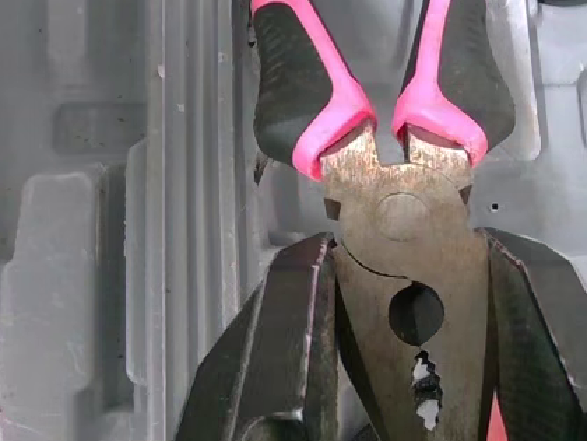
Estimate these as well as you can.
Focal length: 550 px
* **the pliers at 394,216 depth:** 8.8 cm
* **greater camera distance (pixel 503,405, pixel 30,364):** pixel 30,364
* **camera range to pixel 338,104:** 9.4 cm
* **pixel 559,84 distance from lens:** 13.9 cm
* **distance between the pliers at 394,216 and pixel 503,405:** 3.4 cm
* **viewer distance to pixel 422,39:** 10.0 cm
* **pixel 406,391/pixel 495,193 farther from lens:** pixel 495,193
